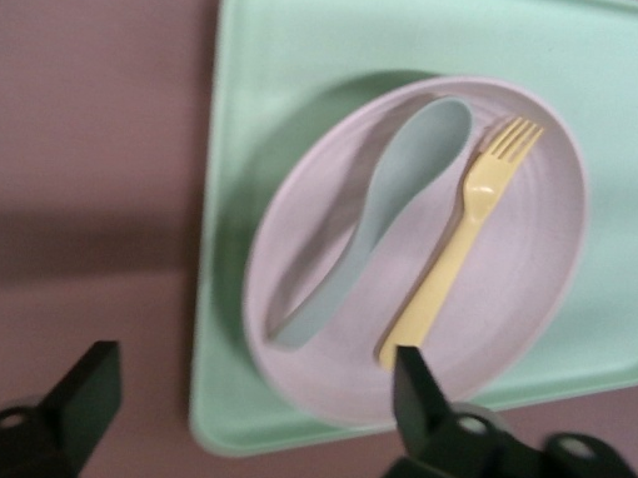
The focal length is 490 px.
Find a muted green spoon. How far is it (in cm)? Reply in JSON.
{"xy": [432, 137], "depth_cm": 21.9}
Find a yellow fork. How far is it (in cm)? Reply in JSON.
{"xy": [491, 173], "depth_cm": 25.3}
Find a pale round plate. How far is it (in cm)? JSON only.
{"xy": [507, 292], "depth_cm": 28.8}
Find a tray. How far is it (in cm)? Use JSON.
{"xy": [332, 20], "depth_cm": 20.9}
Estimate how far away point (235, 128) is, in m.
0.210
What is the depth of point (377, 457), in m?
0.328
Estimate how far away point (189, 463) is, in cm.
27.8
